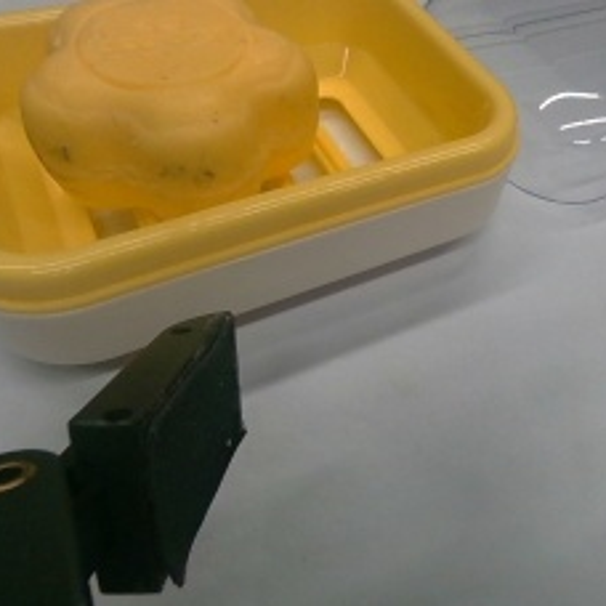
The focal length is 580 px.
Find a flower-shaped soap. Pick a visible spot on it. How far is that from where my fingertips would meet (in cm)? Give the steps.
Where the fingertips would meet: at (426, 357), depth ≈ 11.4 cm
Flower-shaped soap: at (171, 89), depth ≈ 11.6 cm
Forward = object depth - fingertip depth = 11.6 - 11.4 = 0.2 cm
Right of the fingertips ≈ -5.1 cm
Down from the fingertips ≈ -5.4 cm
Distance = √(forward² + right² + down²) = √(0.2² + (-5.1)² + (-5.4)²) = 7.4 cm
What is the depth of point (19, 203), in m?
0.136
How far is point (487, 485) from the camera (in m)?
0.123
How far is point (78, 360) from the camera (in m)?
0.119
